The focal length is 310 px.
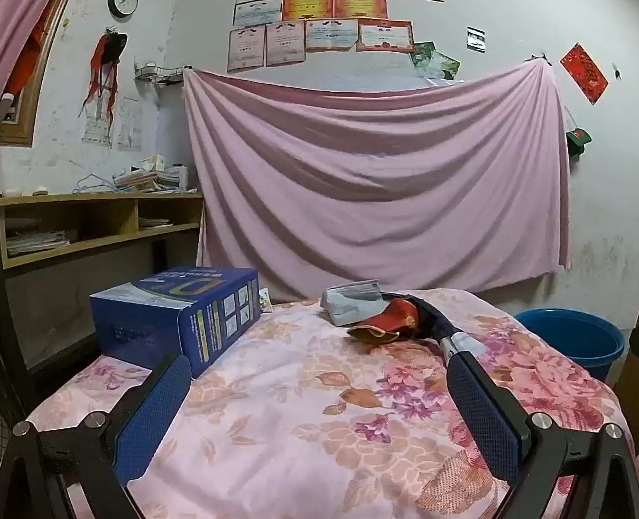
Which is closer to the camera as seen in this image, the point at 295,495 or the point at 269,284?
the point at 295,495

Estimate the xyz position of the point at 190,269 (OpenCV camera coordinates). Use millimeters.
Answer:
(-184, 13, 410)

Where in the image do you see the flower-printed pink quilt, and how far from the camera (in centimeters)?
(294, 410), 21.7 centimeters

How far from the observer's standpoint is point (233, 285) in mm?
342

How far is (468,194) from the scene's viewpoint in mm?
1211

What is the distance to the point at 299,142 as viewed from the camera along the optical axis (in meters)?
1.249

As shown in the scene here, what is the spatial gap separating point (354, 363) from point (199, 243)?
1134 mm

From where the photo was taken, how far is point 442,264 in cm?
123.1

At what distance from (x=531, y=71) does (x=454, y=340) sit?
160.9 centimetres

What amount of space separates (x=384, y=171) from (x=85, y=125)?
1.255 m

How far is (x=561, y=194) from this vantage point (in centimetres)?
109.9

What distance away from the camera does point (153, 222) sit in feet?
3.418

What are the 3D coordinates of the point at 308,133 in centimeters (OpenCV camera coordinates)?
(-4.5, -53.9, 123.7)

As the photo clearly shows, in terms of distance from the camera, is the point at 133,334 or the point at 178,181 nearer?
the point at 133,334

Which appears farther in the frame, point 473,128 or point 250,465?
point 473,128

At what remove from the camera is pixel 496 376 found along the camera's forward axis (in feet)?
0.781

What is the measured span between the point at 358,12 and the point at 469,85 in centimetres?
64.9

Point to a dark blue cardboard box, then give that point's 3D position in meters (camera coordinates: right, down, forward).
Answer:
[180, 315], at (-0.121, 0.048, 0.243)

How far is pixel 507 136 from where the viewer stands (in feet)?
3.734
